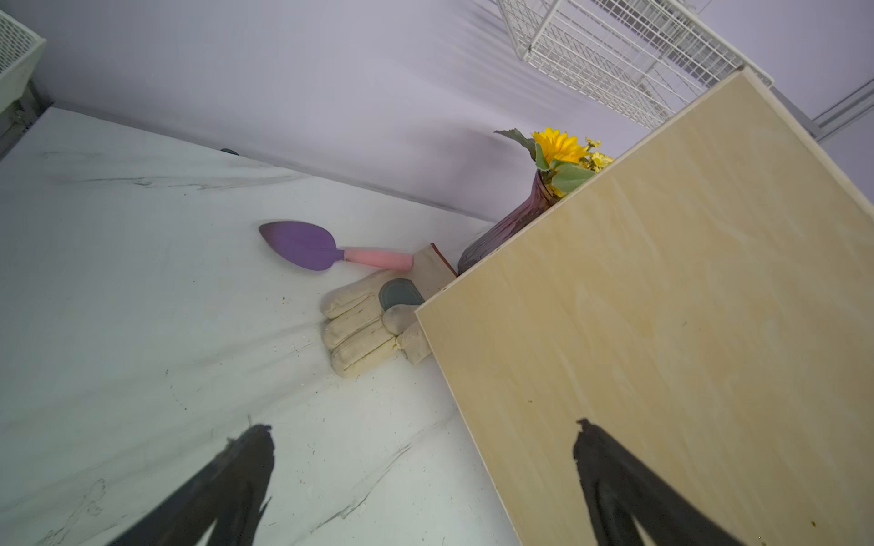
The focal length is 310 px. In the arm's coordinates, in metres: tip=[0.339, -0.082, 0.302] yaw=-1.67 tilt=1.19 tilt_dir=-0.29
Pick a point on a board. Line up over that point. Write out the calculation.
Board: pixel (662, 331)
Spot straight below the gripper: (307, 503)
Error right in the picture ≈ 0.170 m
Error up in the picture ≈ 0.074 m
Picture right, in the arm's axes = (cos(yaw), sin(yaw)) = (cos(-1.67), sin(-1.67)) = (-0.099, -0.995)
Picture up, in the arm's axes = (-sin(yaw), cos(yaw)) = (0.995, -0.099)
Move = error right * picture right + error up * picture up = 0.170 * (-0.099, -0.995) + 0.074 * (0.995, -0.099) = (0.057, -0.176) m
New position = tip + move = (0.339, -0.082) + (0.057, -0.176) = (0.396, -0.258) m
Length of the move = sqrt(0.057^2 + (-0.176)^2) = 0.185 m
Lined up already (within 0.02 m)? 0.185 >= 0.02, so no
